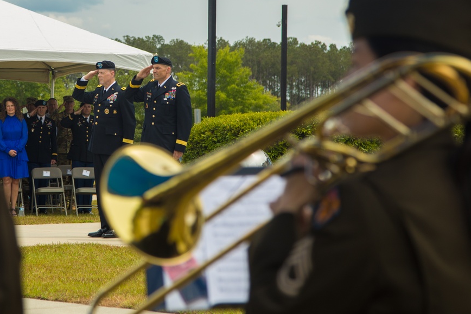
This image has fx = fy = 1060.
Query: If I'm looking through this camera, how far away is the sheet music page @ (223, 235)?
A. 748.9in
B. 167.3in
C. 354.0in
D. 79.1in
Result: D.
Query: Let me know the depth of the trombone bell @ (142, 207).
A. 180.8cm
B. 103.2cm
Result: A.
